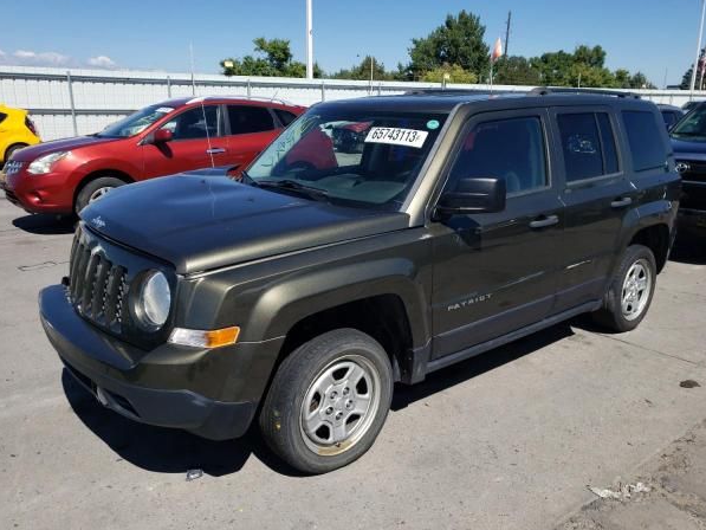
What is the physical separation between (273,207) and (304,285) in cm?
66

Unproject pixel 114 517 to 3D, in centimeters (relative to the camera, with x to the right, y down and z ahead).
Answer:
(-109, 115, 284)

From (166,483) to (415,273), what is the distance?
5.38 feet

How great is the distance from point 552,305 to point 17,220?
8.09m

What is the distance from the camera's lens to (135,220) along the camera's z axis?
3154mm

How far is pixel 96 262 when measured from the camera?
10.3 feet

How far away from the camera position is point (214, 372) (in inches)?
106

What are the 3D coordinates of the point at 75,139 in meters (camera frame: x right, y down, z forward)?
(-3.91, -1.77, 8.80)

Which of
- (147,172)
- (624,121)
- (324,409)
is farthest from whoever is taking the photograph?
(147,172)

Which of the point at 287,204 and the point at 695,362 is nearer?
the point at 287,204

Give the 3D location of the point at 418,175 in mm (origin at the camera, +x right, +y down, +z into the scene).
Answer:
(358, -492, 3430)

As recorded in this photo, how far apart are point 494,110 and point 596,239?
137cm

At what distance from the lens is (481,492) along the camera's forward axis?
309 cm

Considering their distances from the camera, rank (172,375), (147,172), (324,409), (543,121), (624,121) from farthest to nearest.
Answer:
(147,172) > (624,121) > (543,121) > (324,409) > (172,375)

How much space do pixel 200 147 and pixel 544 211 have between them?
6143 millimetres

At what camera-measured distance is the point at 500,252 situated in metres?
3.72

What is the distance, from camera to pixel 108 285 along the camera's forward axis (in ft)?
9.82

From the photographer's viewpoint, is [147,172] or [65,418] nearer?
[65,418]

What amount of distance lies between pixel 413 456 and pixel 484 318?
3.03 ft

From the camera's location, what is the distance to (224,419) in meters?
2.77

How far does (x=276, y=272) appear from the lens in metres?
2.78

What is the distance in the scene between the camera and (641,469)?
3.32m

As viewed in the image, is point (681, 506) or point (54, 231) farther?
point (54, 231)
